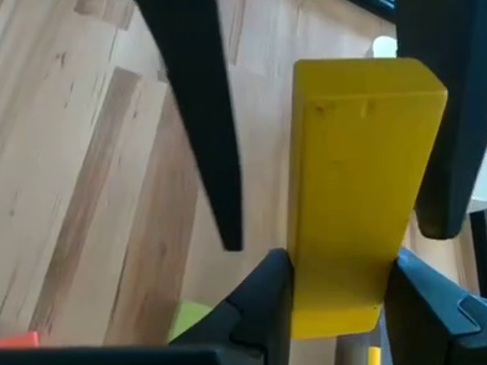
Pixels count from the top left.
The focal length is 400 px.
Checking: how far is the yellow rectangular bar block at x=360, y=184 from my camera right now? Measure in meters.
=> 0.081
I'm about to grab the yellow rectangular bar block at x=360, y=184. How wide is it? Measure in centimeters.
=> 2.6
